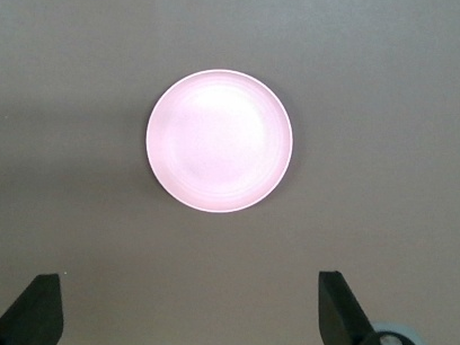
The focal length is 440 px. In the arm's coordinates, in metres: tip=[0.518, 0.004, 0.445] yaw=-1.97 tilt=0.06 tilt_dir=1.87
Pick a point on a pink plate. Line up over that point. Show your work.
Pink plate: pixel (220, 129)
Going straight down, the gripper lands at: (222, 117)
Offset right in the image ~ -0.003 m
Offset up in the image ~ -0.016 m
Image right, in the arm's axes = (cos(yaw), sin(yaw)) = (cos(-1.97), sin(-1.97)) = (-0.389, -0.921)
Image up, in the arm's axes = (-sin(yaw), cos(yaw)) = (0.921, -0.389)
Move = offset right * image right + offset up * image up = -0.003 * (-0.389, -0.921) + (-0.016) * (0.921, -0.389) = (-0.014, 0.009) m
Goal = tip + move = (0.518, 0.004) + (-0.014, 0.009) = (0.504, 0.013) m
Length of the move = sqrt((-0.014)**2 + 0.009**2) = 0.017 m
Lined up to begin with (within 0.02 m)? 0.017 < 0.02, so yes
